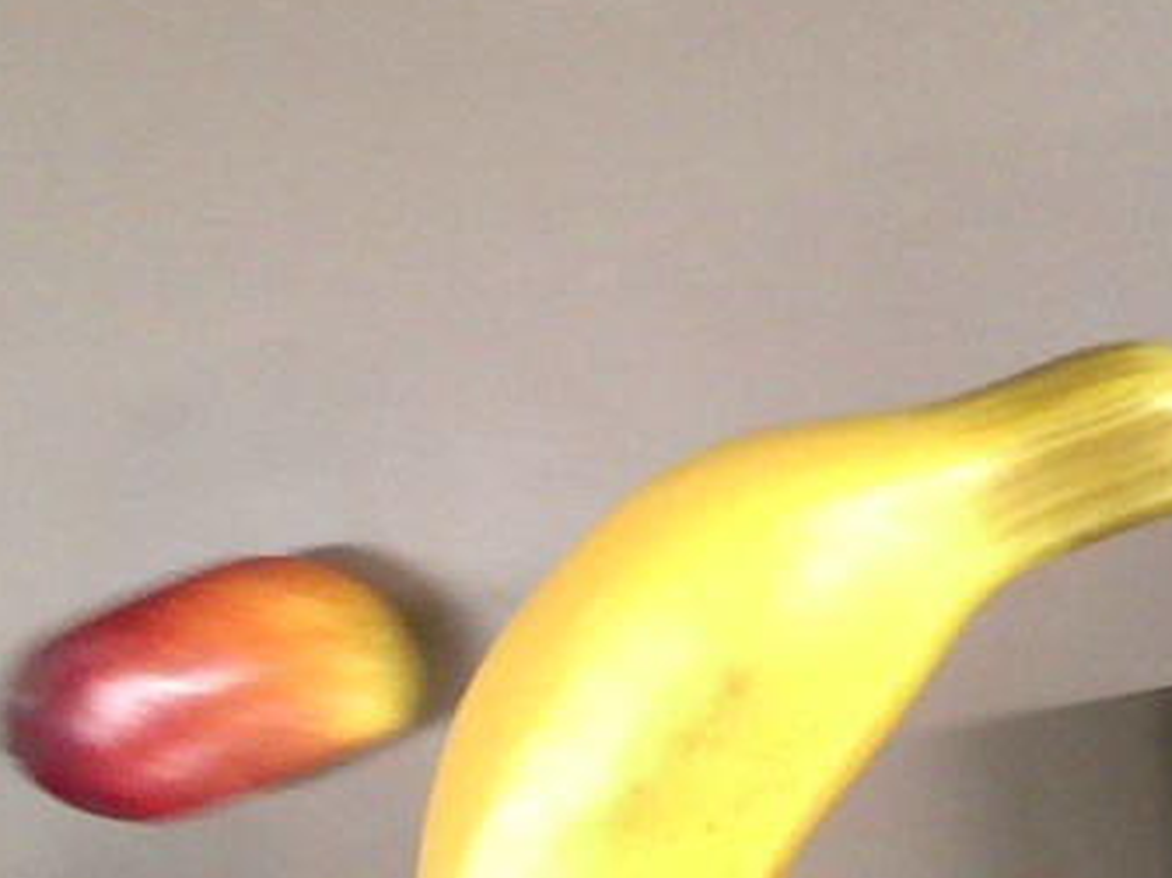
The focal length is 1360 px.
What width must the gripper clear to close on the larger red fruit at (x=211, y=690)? Close to 6.1 centimeters.
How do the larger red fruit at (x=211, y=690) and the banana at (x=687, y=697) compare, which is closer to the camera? The banana is closer to the camera.
